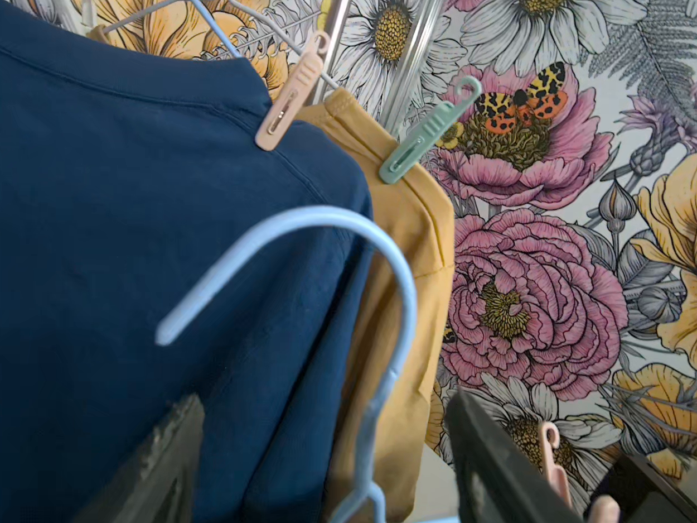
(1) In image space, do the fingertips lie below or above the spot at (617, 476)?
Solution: above
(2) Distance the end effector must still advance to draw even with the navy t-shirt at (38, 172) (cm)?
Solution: around 14 cm
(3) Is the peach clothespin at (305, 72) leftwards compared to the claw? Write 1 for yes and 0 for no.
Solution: 1
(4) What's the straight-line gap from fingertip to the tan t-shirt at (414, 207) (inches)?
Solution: around 7 in
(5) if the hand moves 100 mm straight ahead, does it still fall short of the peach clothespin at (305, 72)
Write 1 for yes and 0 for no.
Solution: 1
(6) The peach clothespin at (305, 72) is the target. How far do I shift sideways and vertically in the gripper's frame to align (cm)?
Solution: 1 cm to the left, 6 cm up
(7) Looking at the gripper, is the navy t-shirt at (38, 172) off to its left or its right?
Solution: left
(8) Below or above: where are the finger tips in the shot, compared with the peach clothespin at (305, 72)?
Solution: below
